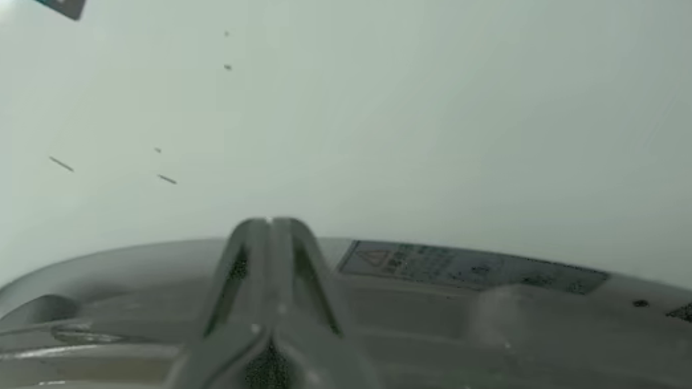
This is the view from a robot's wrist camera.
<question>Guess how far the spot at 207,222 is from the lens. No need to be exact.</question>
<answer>19 centimeters</answer>
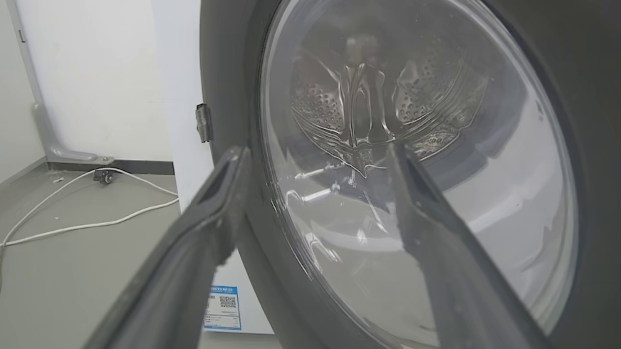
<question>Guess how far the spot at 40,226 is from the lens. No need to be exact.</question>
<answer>99 centimeters</answer>
